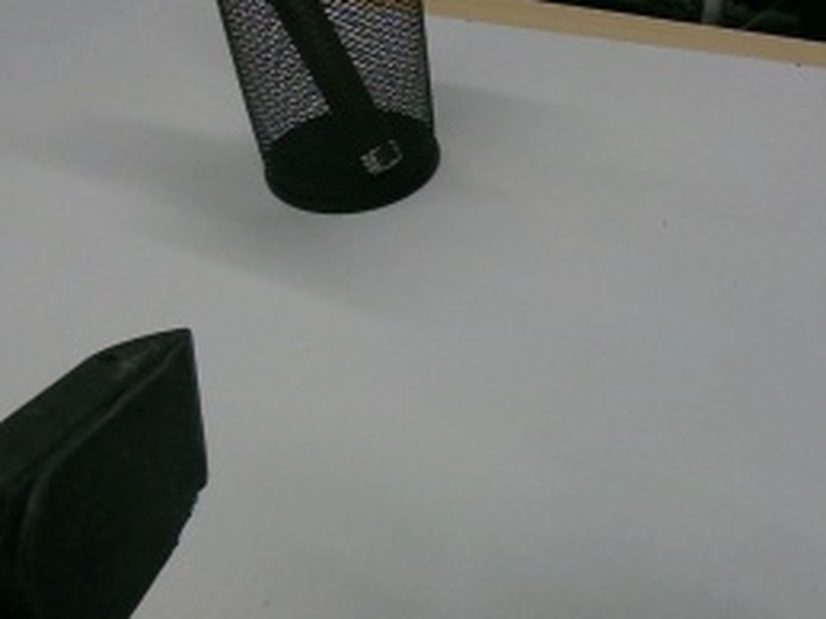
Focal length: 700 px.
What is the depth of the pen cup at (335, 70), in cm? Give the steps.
Real span ≈ 7.3 cm
Edges: (240, 76), (425, 65)
Span in the image = √((425 − 240)² + (76 − 65)²) = 185 px
Depth = focal length × real span / span in the image = 700 × 7.3 / 185 = 27.6 cm
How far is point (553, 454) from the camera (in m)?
0.209
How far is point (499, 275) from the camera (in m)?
0.269
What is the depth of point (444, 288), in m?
0.265
